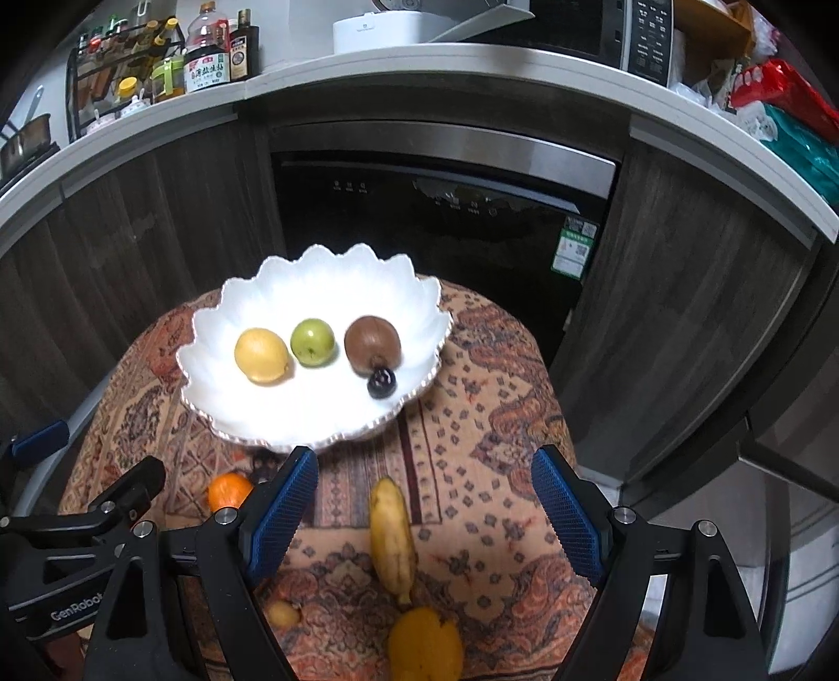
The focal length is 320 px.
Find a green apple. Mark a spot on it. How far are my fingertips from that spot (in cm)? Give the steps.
Where the fingertips would meet: pixel (426, 449), depth ≈ 12.9 cm
Green apple: pixel (313, 339), depth ≈ 31.4 cm
Ahead = object depth - fingertip depth = 31.4 - 12.9 = 18.5 cm
Right of the fingertips ≈ -11.3 cm
Down from the fingertips ≈ -5.8 cm
Distance = √(ahead² + right² + down²) = √(18.5² + (-11.3)² + (-5.8)²) = 22.4 cm
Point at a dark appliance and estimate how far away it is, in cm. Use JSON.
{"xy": [502, 216], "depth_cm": 40.5}
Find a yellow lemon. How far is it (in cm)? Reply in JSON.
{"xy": [260, 353], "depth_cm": 29.0}
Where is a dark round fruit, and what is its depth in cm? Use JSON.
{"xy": [383, 381], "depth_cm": 29.7}
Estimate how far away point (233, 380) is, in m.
0.309
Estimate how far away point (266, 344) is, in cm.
29.4
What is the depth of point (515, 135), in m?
0.317
